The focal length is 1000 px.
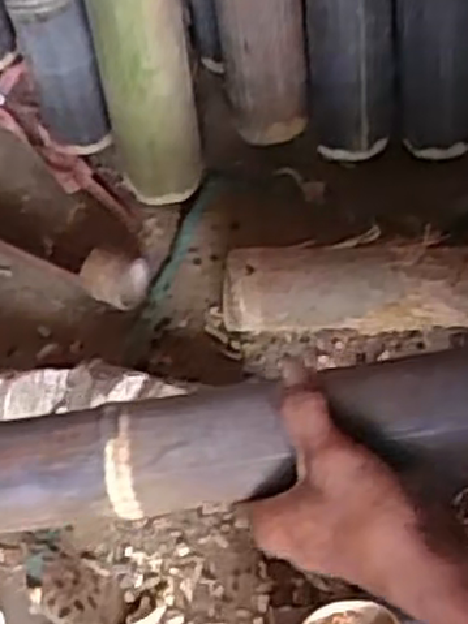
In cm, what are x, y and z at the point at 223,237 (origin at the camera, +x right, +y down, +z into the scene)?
(-0.9, -6.3, 85.9)

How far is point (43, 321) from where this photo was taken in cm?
85.2

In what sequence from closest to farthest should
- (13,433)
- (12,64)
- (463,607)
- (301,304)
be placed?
(463,607)
(13,433)
(301,304)
(12,64)

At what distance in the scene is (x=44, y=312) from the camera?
85.6 centimetres

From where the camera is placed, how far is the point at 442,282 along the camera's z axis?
2.435ft

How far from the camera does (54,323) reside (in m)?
0.85

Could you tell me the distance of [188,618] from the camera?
28.00 inches

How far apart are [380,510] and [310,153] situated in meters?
0.45

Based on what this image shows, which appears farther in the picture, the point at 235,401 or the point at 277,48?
the point at 277,48

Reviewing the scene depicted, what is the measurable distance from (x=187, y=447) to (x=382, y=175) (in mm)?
402

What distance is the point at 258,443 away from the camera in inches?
20.96

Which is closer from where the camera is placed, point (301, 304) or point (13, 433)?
point (13, 433)

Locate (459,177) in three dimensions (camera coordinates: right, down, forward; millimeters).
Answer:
(193, -114, 850)

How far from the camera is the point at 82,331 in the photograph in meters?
0.84

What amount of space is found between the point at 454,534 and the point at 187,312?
0.38 m

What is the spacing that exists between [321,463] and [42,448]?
156mm

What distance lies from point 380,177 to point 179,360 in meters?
0.23

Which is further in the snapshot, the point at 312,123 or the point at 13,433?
the point at 312,123

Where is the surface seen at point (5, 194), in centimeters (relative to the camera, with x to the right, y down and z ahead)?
(-20.6, -10.6, 92.1)

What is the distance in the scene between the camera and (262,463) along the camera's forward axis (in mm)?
535

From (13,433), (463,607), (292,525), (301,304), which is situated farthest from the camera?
(301,304)

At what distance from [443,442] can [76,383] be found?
1.092 ft

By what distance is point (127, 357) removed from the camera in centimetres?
81.8
